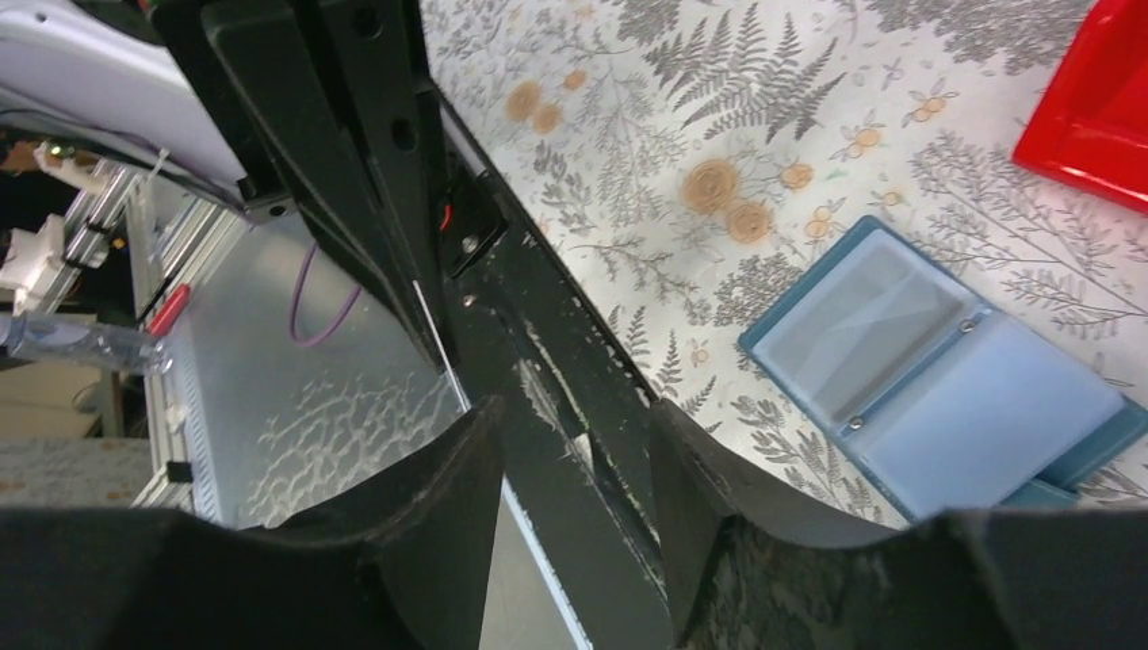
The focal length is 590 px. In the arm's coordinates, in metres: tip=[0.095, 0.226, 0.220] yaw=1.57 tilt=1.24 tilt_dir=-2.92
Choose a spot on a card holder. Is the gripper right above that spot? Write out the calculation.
Card holder: at (967, 413)
Going straight down, the gripper lands at: (799, 460)
Error right in the picture ≈ 0.082 m
Error up in the picture ≈ 0.016 m
Picture right, in the arm's axes = (cos(yaw), sin(yaw)) = (cos(1.57), sin(1.57)) = (0.001, 1.000)
Picture up, in the arm's axes = (-sin(yaw), cos(yaw)) = (-1.000, 0.001)
Move = error right · picture right + error up · picture up = 0.082 · (0.001, 1.000) + 0.016 · (-1.000, 0.001) = (-0.016, 0.082) m
Goal = tip + move = (0.095, 0.226) + (-0.016, 0.082) = (0.079, 0.308) m
Length of the move = √((-0.016)² + 0.082²) = 0.084 m
Lined up (within 0.02 m)? 0.084 ≥ 0.02, so no
